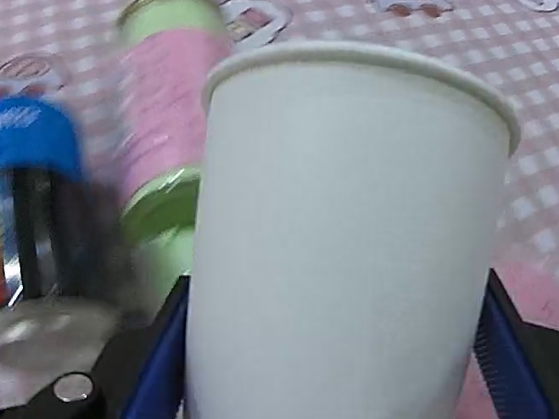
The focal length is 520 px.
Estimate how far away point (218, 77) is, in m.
0.10
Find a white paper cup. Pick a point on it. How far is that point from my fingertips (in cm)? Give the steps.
Where the fingertips would meet: pixel (332, 287), depth ≈ 13.1 cm
White paper cup: pixel (349, 209), depth ≈ 8.1 cm
Forward = object depth − fingertip depth = 8.1 − 13.1 = -5.0 cm
Right of the fingertips ≈ 0.3 cm
Down from the fingertips ≈ -2.6 cm
Distance = √(forward² + right² + down²) = √((-5.0)² + 0.3² + (-2.6)²) = 5.6 cm
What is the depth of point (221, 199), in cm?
9.0
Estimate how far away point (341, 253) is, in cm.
8.0
